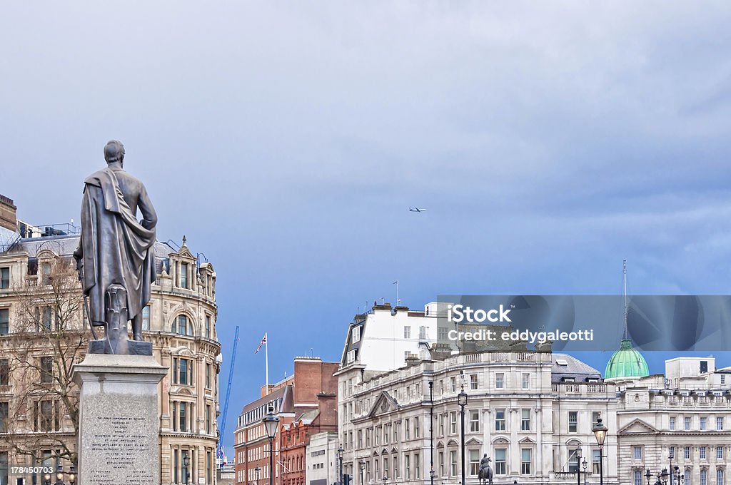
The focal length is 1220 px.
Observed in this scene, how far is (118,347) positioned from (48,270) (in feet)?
219

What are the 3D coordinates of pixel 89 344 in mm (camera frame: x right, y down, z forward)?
(-3104, 1152, 13742)

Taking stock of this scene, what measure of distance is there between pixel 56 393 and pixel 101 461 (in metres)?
35.5

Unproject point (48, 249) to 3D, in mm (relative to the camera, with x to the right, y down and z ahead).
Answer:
(-20670, 443, 79750)

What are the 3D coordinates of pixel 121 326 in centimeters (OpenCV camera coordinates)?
(-278, 96, 1391)

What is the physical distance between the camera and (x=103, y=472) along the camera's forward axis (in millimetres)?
13430

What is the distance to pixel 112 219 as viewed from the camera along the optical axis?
14062 mm

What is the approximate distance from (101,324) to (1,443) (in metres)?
59.6

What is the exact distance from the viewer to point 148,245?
1428 centimetres

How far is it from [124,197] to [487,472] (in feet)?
148

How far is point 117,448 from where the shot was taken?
44.3ft

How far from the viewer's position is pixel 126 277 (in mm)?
14078

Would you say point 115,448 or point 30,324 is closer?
point 115,448

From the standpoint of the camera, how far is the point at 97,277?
45.9 ft

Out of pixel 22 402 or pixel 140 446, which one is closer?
pixel 140 446

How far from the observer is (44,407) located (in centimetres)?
7625

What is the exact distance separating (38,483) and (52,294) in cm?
2165

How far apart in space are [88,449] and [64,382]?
3717 centimetres

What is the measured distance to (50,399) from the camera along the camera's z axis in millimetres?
61812

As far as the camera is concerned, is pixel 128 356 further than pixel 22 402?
No

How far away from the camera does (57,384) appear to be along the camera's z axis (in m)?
64.1
